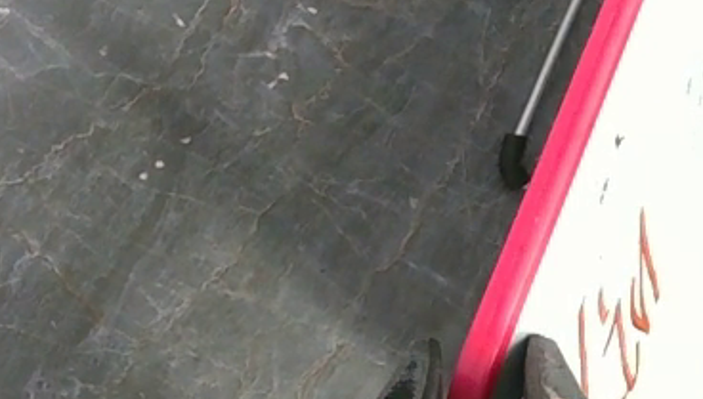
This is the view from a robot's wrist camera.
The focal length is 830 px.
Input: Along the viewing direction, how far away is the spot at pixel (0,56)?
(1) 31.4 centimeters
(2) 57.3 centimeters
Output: 1
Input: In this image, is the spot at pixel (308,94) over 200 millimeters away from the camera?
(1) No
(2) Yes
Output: 2
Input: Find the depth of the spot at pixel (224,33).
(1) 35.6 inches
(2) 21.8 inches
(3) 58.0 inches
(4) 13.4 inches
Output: 4
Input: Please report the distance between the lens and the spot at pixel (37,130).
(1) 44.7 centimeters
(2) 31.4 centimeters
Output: 2
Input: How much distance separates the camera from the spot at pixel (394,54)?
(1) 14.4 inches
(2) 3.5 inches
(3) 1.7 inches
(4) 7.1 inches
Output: 1
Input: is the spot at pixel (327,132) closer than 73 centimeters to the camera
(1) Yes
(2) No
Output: 1
